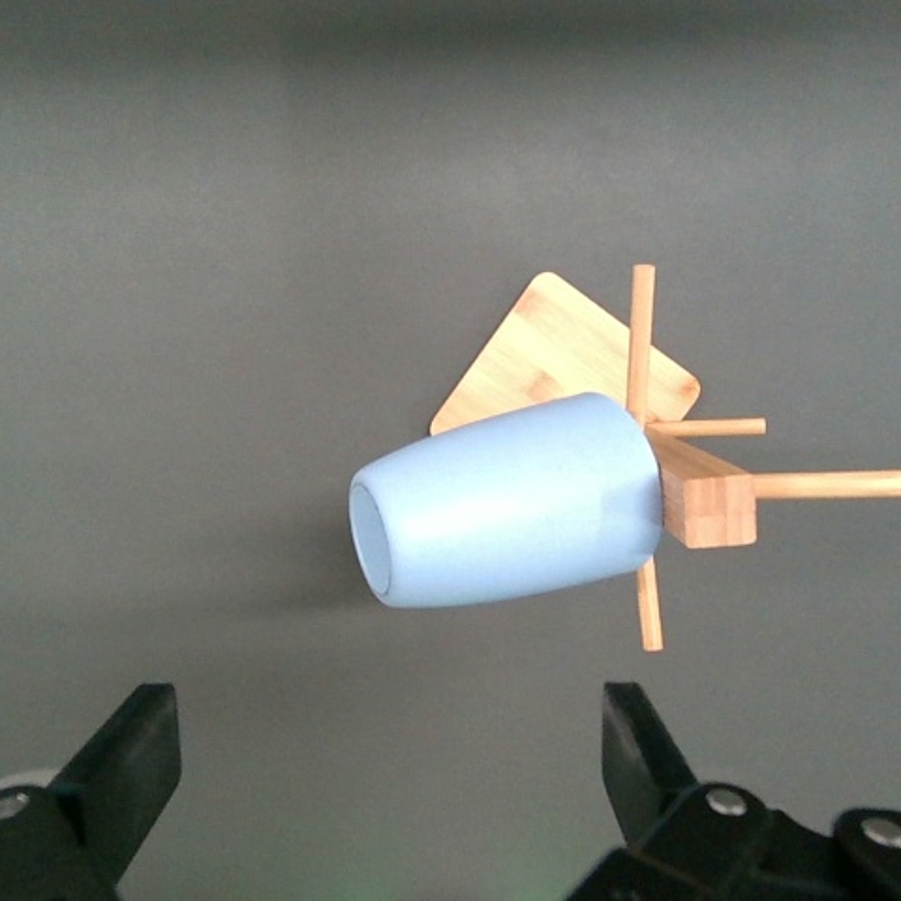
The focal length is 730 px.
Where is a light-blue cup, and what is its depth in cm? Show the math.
Position in the image: (537, 498)
Opposite edges: (355, 545), (657, 470)
Span in pixels = sqrt((657 - 355)**2 + (545 - 470)**2) = 311 px
Actual span ~ 12.1 cm
Depth = focal length * actual span / span in pixels = 730 * 12.1 / 311 = 28.4 cm
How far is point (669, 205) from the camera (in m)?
0.558
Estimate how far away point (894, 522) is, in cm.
59.1
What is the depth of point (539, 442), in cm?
27.8
